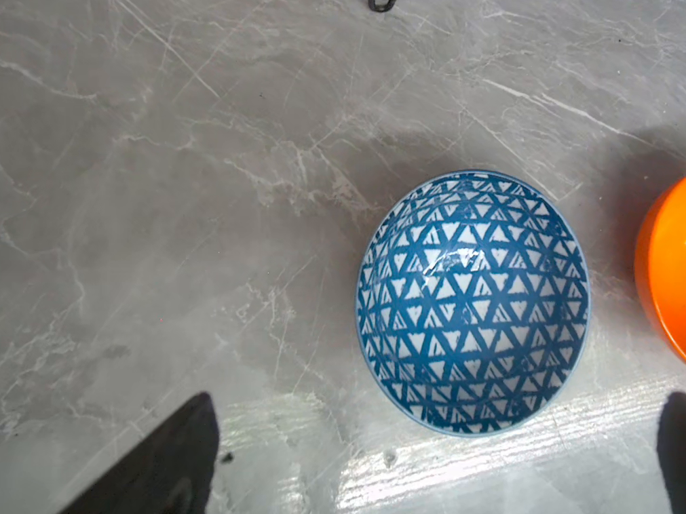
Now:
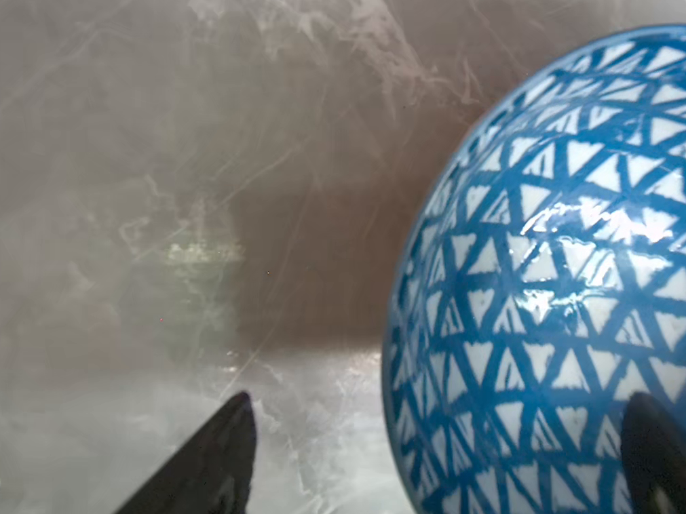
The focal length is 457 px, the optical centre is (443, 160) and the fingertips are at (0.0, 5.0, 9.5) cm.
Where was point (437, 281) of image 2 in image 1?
[386, 302]
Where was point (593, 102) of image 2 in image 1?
[441, 204]
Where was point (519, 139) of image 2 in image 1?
[413, 228]
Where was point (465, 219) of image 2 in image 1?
[396, 271]
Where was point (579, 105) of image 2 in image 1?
[435, 207]
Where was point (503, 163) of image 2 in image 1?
[410, 241]
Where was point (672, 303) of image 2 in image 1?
[517, 295]
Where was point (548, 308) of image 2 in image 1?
[453, 311]
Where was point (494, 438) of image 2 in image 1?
[425, 374]
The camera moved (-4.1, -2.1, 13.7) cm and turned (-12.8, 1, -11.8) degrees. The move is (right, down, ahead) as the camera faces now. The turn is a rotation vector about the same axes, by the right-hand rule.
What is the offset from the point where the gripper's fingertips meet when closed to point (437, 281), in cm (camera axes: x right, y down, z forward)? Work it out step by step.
In image 1: (386, 302)
Lens distortion: small, but non-square pixels can throw off triangulation
Depth: about 11.1 cm
Right of the camera = (x - centre x) * depth / focal length = (437 - 443) * 11.1 / 457 = -0.1 cm
Down from the camera = (y - centre y) * depth / focal length = (281 - 160) * 11.1 / 457 = 2.9 cm
Offset = (right, down, depth) - fingertips = (-0.1, 2.9, 11.1) - (0.0, 5.0, 9.5) = (-0.1, -2.1, 1.6) cm
Between the fingers? no
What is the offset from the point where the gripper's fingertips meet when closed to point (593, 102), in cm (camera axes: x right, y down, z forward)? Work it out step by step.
In image 1: (441, 204)
Lens distortion: small
With the camera's turn undone = (441, 204) rotated by (12.8, -1, 11.8) degrees = (435, 100)
Parallax in x = 435 - 593 = -158 px
Pixels from centre = 435 - 443 = -8 px
Depth = (focal length * move right - pixels from centre * move ahead) / parallax = (457 * (-4.1) - (-8) * 13.7) / (-158) = (-1873.7 - (-109.6)) / (-158) = -1764.1 / (-158) = 11.2 cm
Right of the camera = (x - centre x) * depth / focal length = (593 - 443) * 11.2 / 457 = 3.7 cm
Down from the camera = (y - centre y) * depth / focal length = (102 - 160) * 11.2 / 457 = -1.4 cm
Offset = (right, down, depth) - fingertips = (3.7, -1.4, 11.2) - (0.0, 5.0, 9.5) = (3.7, -6.4, 1.7) cm
Between the fingers? no
